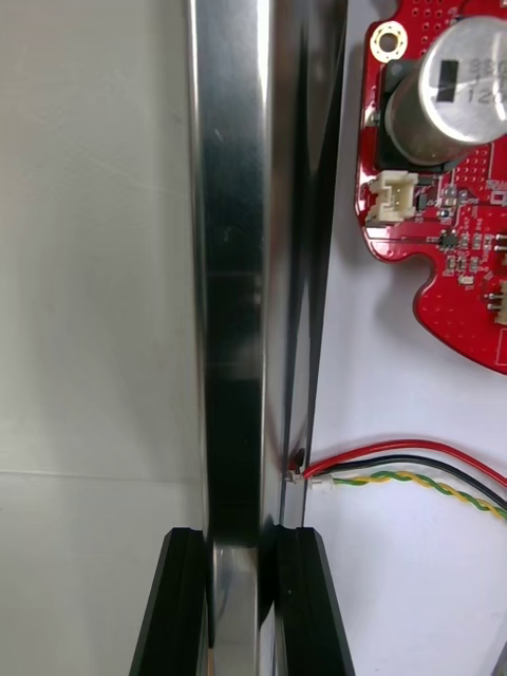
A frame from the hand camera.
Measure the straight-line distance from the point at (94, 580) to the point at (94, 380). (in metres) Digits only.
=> 0.071
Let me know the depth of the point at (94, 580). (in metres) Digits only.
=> 0.130
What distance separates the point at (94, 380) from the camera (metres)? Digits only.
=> 0.104
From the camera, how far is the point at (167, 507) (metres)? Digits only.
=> 0.118
